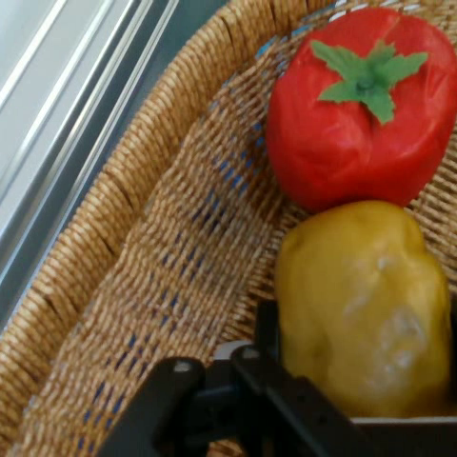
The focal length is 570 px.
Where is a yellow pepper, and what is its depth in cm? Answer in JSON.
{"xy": [364, 304], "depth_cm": 15.2}
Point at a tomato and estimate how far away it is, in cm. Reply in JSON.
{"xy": [337, 152], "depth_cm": 19.2}
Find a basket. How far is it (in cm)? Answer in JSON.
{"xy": [157, 271], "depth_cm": 22.2}
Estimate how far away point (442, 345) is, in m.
0.151
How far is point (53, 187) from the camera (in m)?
0.331
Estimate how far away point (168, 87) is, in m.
0.201
